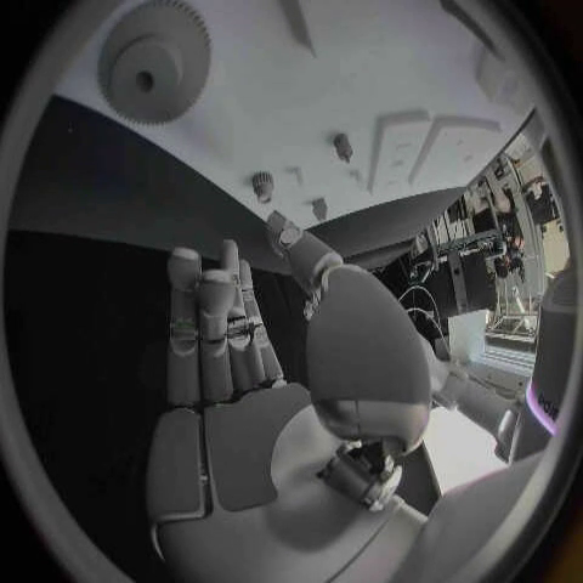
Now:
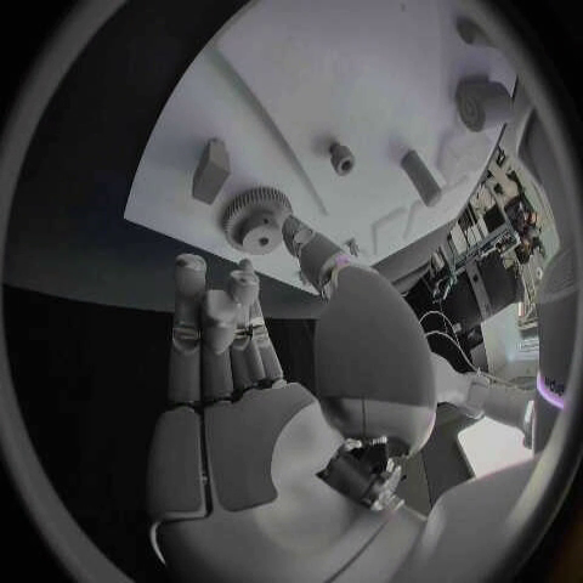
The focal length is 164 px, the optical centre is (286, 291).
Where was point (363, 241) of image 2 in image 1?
[358, 151]
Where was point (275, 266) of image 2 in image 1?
[212, 154]
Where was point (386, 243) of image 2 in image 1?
[387, 173]
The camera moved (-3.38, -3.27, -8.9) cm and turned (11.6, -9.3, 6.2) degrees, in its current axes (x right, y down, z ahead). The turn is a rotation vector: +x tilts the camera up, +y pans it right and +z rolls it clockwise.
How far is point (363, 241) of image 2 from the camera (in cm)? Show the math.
Same point in image 1: (358, 151)
Lens distortion: too large to triangulate
Depth: about 23.2 cm
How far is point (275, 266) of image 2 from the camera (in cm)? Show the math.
Same point in image 1: (212, 154)
Lens distortion: too large to triangulate
Depth: about 22.2 cm
